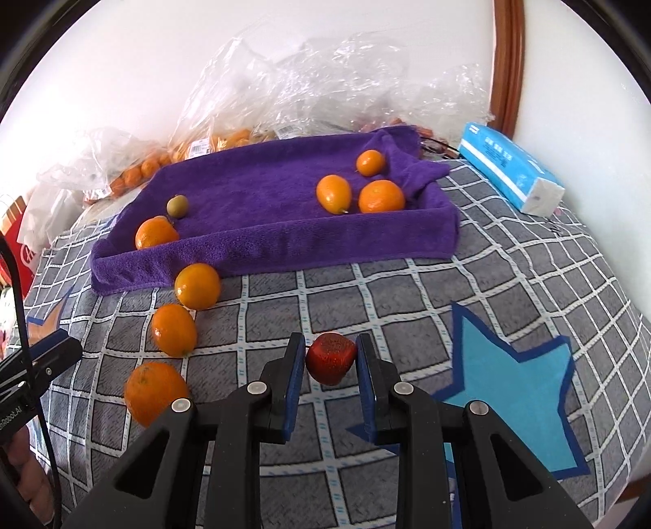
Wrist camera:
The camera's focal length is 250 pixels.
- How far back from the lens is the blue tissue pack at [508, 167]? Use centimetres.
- Depth: 23.0 centimetres.
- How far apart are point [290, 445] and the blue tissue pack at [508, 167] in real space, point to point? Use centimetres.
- The distance is about 34.8 centimetres.
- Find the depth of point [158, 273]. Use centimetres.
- Maybe 17.1 centimetres.
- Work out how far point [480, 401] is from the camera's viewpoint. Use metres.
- It's about 0.067 metres away.
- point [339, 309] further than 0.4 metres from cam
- no
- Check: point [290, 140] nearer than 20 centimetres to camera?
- no
